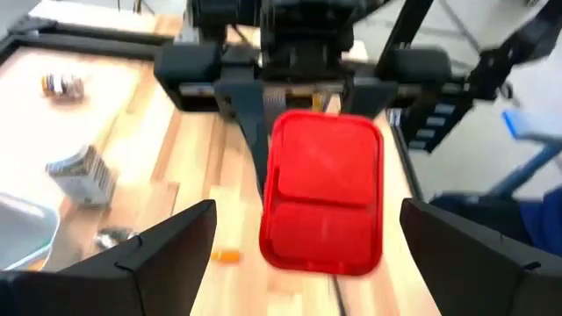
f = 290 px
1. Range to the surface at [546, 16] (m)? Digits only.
0.526
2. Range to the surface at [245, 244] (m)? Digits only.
0.373
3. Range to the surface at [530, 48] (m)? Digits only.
0.538
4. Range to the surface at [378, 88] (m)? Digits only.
0.175
